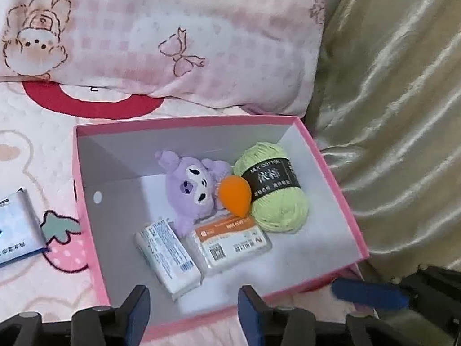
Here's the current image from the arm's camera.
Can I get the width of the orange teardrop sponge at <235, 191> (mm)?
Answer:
That'd be about 41 millimeters.
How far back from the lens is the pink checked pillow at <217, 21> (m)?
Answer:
That's 0.428 meters.
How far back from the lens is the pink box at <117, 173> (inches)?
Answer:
The depth is 15.8 inches.
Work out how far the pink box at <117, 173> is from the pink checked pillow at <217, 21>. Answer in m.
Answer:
About 0.263 meters apart.
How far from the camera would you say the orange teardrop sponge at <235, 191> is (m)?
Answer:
Around 0.393 meters.
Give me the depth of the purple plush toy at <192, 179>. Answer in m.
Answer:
Roughly 0.396 meters from the viewpoint.
